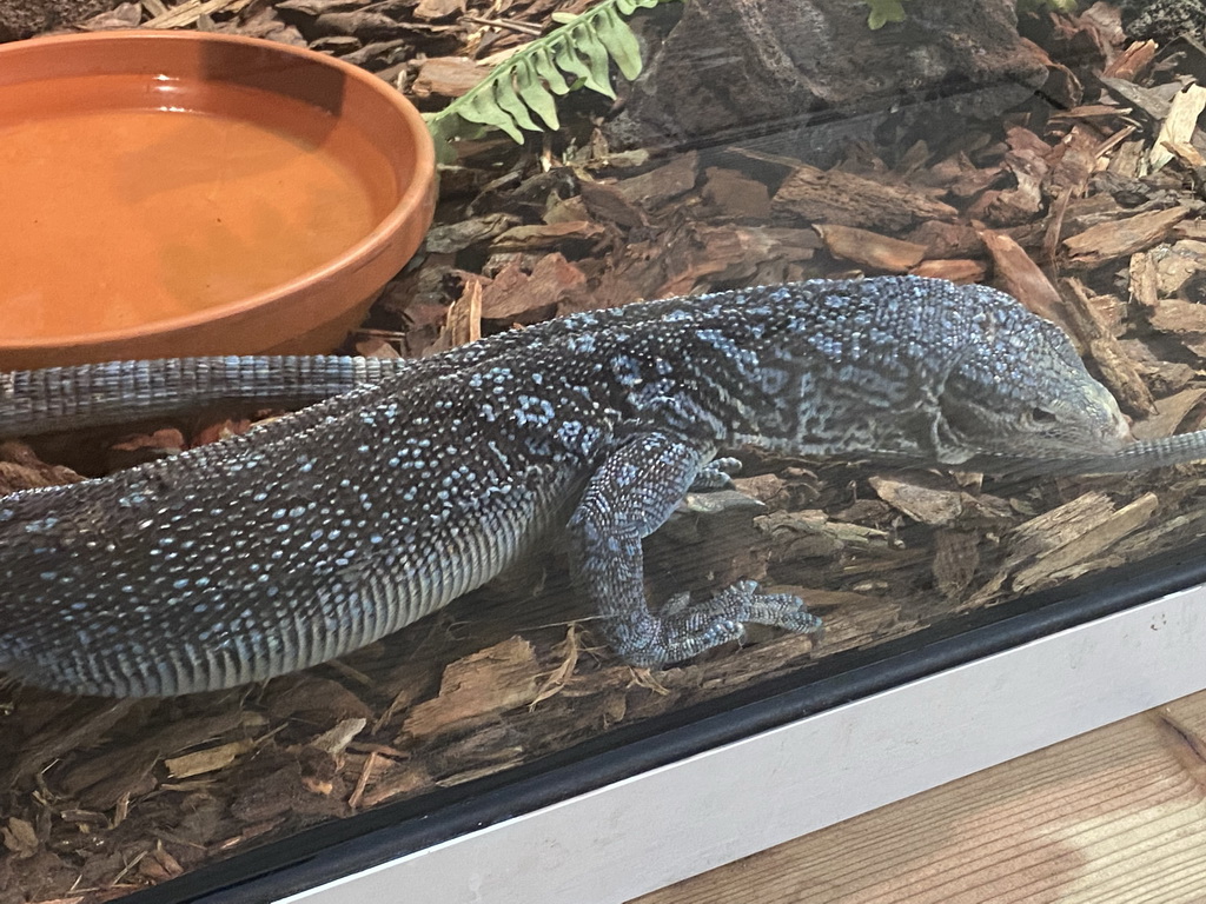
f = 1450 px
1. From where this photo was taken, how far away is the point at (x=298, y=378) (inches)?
The camera is 13.3 inches from the point at (x=298, y=378).
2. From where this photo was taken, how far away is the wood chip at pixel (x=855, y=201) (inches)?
The camera is 15.7 inches from the wood chip at pixel (x=855, y=201).
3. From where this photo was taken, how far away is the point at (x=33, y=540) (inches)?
The camera is 11.9 inches from the point at (x=33, y=540).
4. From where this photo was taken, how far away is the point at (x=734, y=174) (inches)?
The camera is 15.6 inches from the point at (x=734, y=174).
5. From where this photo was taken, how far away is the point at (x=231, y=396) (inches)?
The camera is 13.0 inches from the point at (x=231, y=396).
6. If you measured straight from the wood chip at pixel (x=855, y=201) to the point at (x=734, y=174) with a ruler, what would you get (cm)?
3.4 centimetres or so.
